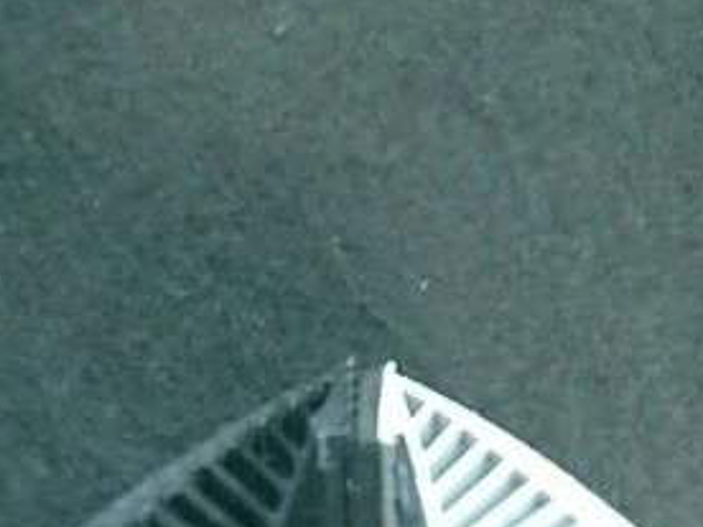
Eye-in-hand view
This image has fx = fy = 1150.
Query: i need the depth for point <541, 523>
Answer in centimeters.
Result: 10.5 cm or so.
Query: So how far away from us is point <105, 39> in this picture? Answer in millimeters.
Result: Maybe 165 mm.
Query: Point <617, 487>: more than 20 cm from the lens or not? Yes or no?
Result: No
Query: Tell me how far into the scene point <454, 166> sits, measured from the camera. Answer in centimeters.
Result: The depth is 15.7 cm.
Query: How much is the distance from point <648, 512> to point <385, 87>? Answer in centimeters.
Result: It's about 6.8 cm.
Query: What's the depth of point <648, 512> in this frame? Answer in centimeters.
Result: That's 15.4 cm.
